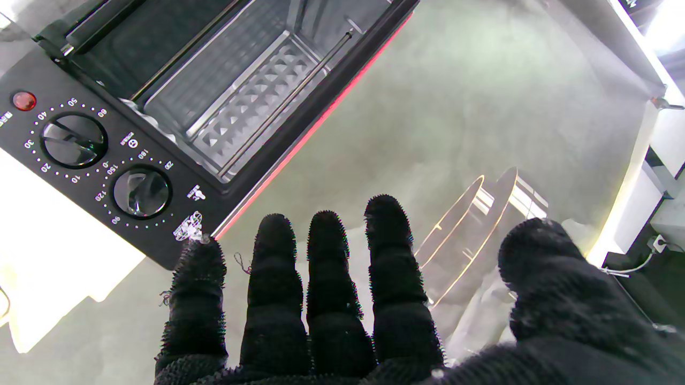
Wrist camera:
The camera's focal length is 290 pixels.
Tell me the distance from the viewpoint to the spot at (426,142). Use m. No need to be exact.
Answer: 0.76 metres
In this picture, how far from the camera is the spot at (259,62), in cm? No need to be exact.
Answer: 41 centimetres
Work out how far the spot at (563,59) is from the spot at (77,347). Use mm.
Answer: 1477 millimetres
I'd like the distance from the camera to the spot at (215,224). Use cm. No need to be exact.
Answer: 22 centimetres
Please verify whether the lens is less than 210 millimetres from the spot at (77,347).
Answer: no
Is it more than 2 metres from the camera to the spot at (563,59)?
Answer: no
